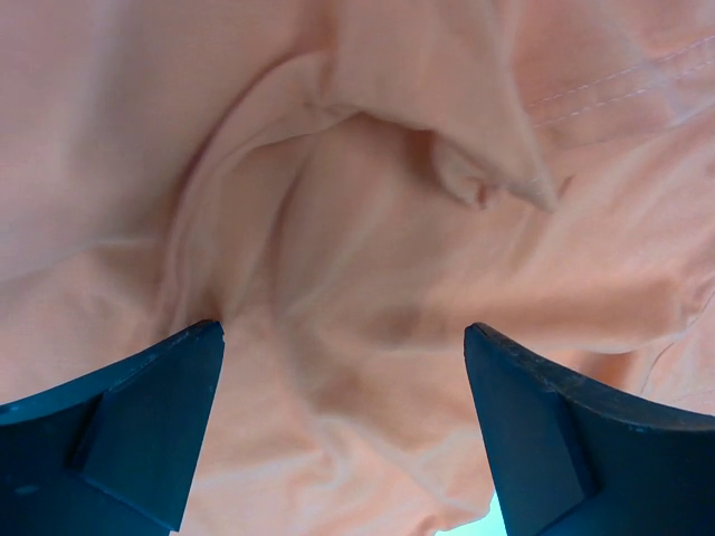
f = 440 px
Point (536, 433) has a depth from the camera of 9 cm.
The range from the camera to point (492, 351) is 12 cm.
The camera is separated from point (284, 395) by 18 cm.
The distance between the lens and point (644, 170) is 15 cm.
